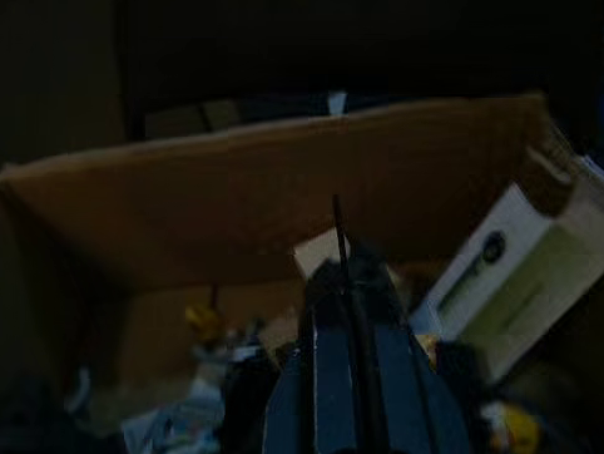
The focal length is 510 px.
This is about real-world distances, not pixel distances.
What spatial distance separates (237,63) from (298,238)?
0.158 metres

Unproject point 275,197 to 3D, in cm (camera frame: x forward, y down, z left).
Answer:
(42.0, -2.4, 2.2)

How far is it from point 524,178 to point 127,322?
372 millimetres

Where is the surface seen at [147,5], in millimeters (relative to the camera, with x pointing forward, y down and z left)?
(436, -189, 132)

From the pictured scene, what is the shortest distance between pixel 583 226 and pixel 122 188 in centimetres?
32.9

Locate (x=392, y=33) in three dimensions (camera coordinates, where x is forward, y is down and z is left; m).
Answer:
(0.387, -0.147, -0.069)

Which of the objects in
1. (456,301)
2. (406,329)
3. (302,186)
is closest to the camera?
(406,329)

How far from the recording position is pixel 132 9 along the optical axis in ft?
1.449

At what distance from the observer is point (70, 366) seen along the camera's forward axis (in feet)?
1.514

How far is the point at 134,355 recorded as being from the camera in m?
0.464

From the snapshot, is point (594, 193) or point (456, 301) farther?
point (456, 301)

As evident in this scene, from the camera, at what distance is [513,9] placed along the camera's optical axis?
35.9 centimetres

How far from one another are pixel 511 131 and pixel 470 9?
0.304 ft

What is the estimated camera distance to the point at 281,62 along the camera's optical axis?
1.379 ft

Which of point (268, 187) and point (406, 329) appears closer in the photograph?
point (406, 329)

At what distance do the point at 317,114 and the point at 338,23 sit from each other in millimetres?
72

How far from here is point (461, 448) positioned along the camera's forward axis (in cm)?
6.8

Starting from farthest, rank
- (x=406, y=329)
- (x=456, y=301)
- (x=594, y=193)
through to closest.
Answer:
(x=456, y=301)
(x=594, y=193)
(x=406, y=329)

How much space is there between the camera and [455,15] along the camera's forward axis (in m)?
0.371

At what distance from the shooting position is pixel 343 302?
0.091m

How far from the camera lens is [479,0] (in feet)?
1.192

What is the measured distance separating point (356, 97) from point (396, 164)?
6.7cm
